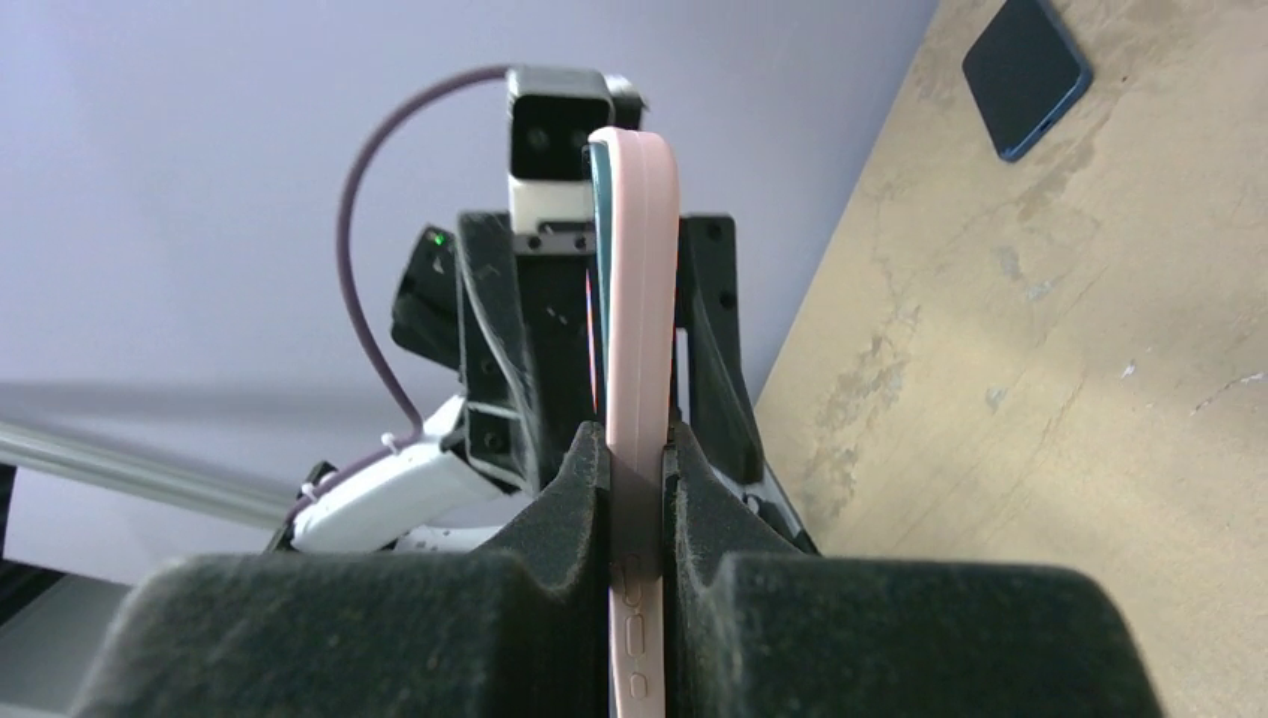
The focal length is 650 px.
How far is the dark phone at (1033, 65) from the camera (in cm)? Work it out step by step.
Actual span ≈ 7.6 cm
Edge pixels: (976, 102), (1073, 40)
Span in pixels = √((1073 - 976)² + (102 - 40)²) = 115 px
Depth = focal length × actual span / span in pixels = 650 × 7.6 / 115 = 43.0 cm
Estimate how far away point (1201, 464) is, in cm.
26.8
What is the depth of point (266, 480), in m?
0.775
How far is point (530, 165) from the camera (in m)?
0.273
